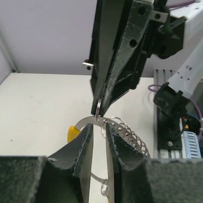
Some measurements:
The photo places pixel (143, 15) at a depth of 18.2 centimetres.
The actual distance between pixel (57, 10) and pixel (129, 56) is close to 64.3 centimetres.
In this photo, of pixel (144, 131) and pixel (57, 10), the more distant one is pixel (57, 10).
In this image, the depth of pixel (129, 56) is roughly 18.4 centimetres.
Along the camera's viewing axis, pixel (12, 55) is 90.7 centimetres out.
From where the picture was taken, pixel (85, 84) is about 77.8 centimetres away.
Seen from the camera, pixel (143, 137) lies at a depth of 55.6 centimetres.
